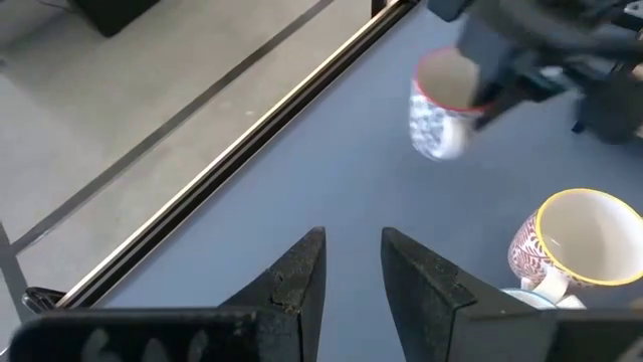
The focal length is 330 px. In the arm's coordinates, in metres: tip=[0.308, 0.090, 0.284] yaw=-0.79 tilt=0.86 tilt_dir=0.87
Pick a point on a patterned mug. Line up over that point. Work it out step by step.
Patterned mug: pixel (577, 244)
Going straight down, the gripper lands at: (364, 328)
Offset right in the image ≈ 0.206 m
Offset up in the image ≈ 0.062 m
Image right, in the arm's axes = (cos(yaw), sin(yaw)) = (cos(-0.79), sin(-0.79)) = (0.704, -0.710)
Image up, in the arm's axes = (-sin(yaw), cos(yaw)) = (0.710, 0.704)
Move = offset right * image right + offset up * image up = 0.206 * (0.704, -0.710) + 0.062 * (0.710, 0.704) = (0.189, -0.103) m
Goal = tip + move = (0.308, 0.090) + (0.189, -0.103) = (0.497, -0.013) m
Distance to move = sqrt(0.189^2 + (-0.103)^2) = 0.215 m
Already lined up (within 0.02 m)? 0.215 >= 0.02, so no
